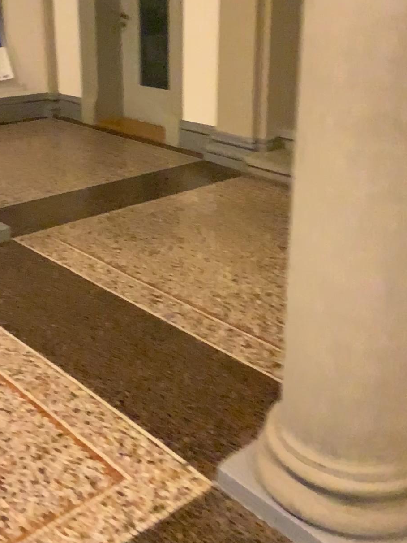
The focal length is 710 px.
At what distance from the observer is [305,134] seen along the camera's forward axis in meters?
1.64

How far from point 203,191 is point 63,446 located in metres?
2.59

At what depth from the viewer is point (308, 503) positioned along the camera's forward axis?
1.90m

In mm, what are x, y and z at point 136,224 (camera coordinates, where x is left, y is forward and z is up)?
(375, 4018, 263)

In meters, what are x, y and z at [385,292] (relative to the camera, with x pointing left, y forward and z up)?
(-0.43, 1.70, -0.05)

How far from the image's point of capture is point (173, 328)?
2.93m

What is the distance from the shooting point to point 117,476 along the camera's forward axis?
2126 mm

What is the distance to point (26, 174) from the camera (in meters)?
4.84

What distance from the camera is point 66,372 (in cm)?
262

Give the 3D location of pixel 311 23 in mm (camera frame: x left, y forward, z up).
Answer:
(-238, 1533, 544)

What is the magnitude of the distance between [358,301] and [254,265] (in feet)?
5.93

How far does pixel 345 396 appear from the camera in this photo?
182cm

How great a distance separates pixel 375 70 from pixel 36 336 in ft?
6.09

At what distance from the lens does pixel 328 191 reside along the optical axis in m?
1.63

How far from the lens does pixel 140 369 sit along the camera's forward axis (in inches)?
104

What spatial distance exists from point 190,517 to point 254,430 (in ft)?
1.43
